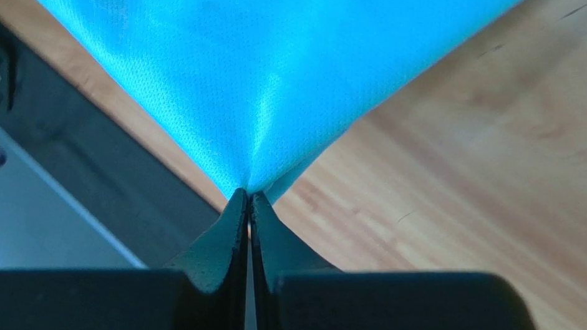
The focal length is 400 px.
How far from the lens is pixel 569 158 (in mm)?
165

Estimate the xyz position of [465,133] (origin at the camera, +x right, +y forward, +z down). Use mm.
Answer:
(72, 177, -14)

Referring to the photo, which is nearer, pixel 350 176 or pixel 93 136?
pixel 350 176

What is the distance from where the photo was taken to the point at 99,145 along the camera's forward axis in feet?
0.988

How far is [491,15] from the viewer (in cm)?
14.0

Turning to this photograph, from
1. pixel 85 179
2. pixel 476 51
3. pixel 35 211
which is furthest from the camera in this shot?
pixel 35 211

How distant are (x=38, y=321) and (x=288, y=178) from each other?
0.384 feet

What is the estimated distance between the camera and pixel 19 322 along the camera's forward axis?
29 millimetres

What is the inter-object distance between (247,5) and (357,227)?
134mm

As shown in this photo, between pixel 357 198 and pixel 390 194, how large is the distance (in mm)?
18

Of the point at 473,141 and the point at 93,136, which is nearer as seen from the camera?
the point at 473,141

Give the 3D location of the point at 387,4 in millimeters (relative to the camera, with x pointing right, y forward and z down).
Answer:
(33, 142, -57)

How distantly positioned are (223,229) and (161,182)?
0.205m

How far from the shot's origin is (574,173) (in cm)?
16.6

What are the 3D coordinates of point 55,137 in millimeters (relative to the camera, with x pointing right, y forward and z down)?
(-204, 324, -23)

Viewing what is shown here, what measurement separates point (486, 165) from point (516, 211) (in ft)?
0.080

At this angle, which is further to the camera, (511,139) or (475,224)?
(475,224)

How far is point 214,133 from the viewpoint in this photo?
139 mm

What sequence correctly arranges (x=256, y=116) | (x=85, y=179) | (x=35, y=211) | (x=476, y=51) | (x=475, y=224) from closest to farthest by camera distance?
(x=256, y=116) < (x=476, y=51) < (x=475, y=224) < (x=85, y=179) < (x=35, y=211)

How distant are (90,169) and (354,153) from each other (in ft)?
0.753

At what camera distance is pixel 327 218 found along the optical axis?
234mm

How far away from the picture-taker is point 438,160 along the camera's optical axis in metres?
0.188

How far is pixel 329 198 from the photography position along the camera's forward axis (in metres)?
0.227
